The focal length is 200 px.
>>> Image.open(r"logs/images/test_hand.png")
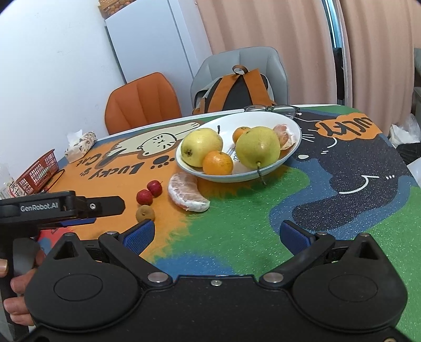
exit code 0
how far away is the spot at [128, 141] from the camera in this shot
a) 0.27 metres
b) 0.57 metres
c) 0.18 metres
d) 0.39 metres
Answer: b
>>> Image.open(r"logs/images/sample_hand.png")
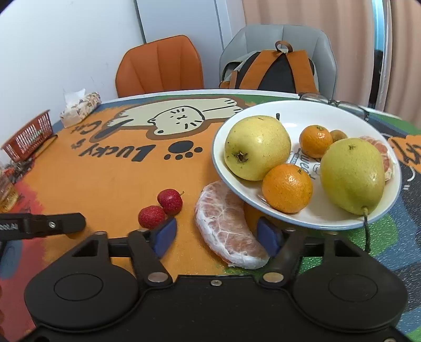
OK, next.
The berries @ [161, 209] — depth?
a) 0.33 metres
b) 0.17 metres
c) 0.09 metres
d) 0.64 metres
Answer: b
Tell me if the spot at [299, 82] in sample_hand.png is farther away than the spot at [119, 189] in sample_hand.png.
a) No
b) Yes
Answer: b
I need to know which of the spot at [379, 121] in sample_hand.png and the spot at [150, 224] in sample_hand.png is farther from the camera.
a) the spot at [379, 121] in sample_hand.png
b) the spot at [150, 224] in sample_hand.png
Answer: a
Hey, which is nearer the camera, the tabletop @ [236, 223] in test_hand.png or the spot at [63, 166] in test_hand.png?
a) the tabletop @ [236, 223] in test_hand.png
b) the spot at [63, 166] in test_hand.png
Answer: a
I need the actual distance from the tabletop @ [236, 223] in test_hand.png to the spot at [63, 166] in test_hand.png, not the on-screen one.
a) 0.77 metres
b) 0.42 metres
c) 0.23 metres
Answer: a
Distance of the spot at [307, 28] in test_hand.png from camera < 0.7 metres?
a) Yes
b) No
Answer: b
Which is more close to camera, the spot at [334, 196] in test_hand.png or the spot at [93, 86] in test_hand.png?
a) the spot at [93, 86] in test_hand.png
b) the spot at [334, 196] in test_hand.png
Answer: b
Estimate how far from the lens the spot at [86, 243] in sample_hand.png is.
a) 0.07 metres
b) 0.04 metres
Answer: a
